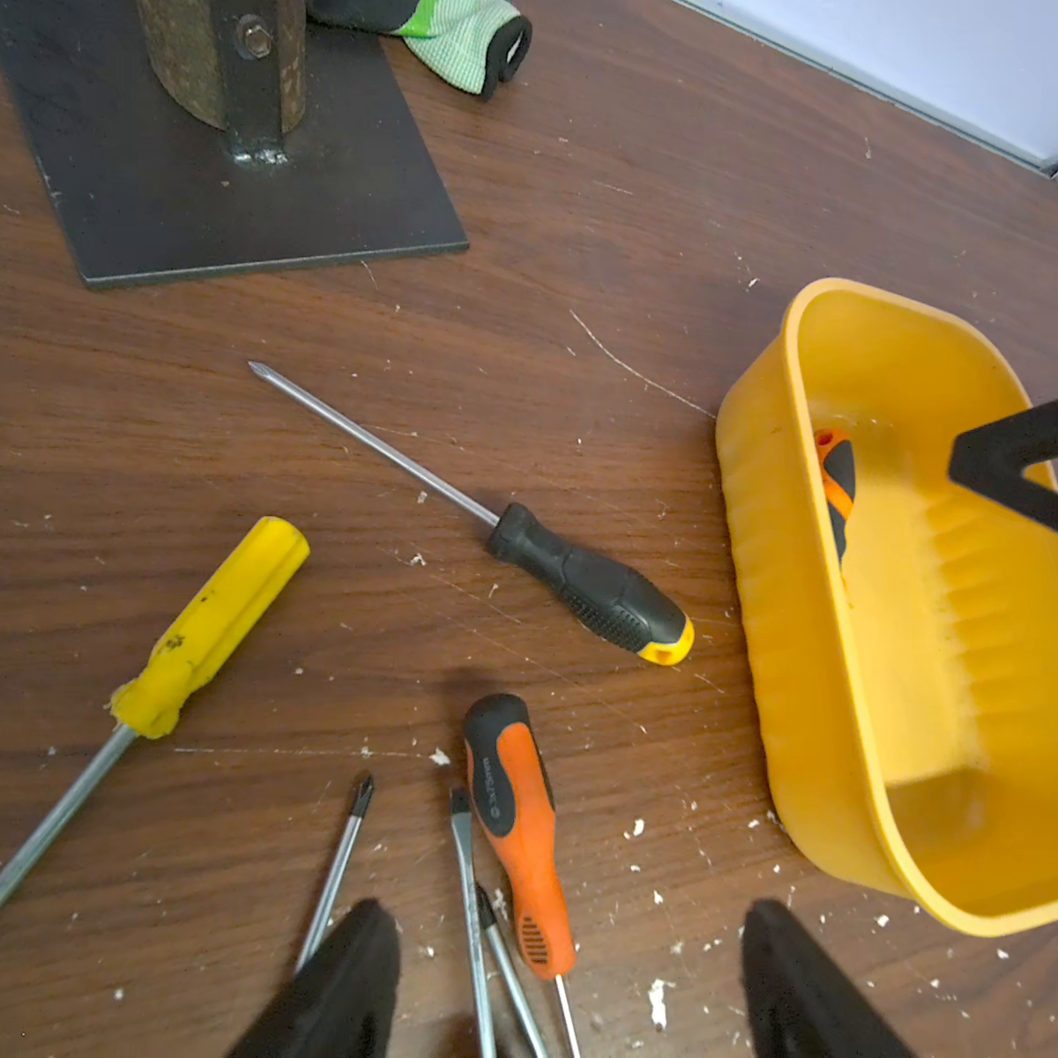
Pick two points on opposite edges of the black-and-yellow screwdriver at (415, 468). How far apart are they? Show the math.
Physical size ≈ 18.7 cm
Endpoints: (254, 361), (688, 650)
Size in the image = √((688 − 254)² + (650 − 361)²) = 521 px
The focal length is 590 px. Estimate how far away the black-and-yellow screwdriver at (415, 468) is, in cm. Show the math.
Distance from the camera = focal length × physical size / size in the image = 590 × 18.7 / 521 = 21.2 cm
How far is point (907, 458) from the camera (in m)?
0.347
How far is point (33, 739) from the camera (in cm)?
16.3
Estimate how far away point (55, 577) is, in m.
0.175
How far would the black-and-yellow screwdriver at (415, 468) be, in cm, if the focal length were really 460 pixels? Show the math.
Distance from the camera = focal length × physical size / size in the image = 460 × 18.7 / 521 = 16.5 cm
